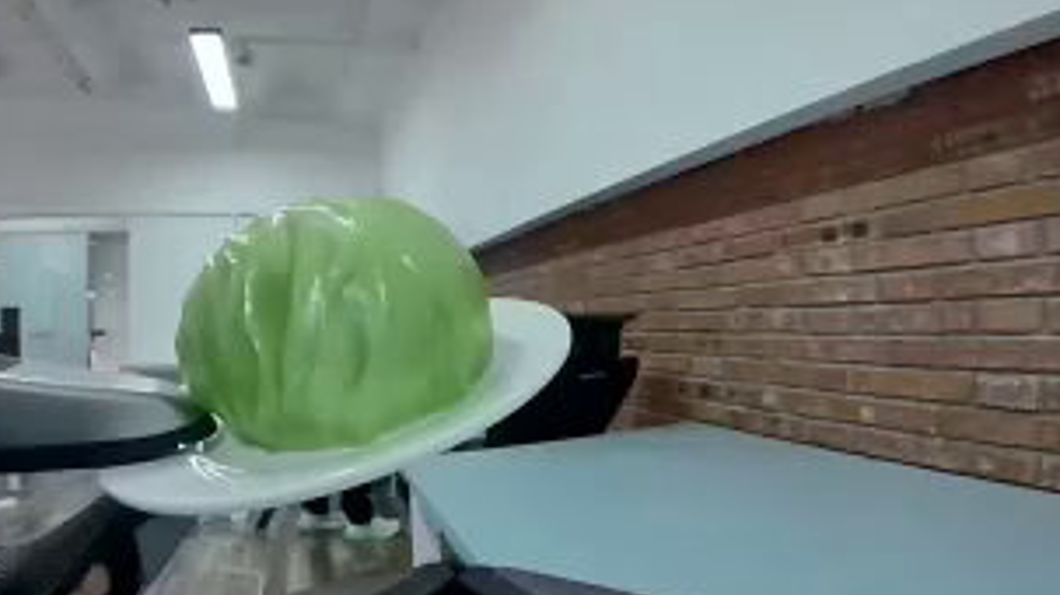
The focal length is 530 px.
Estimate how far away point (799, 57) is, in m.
0.827
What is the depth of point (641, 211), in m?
1.512
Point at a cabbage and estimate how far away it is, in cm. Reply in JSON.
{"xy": [334, 323], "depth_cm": 13.1}
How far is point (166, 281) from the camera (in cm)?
419.6
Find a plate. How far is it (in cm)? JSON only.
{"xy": [218, 477], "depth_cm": 11.5}
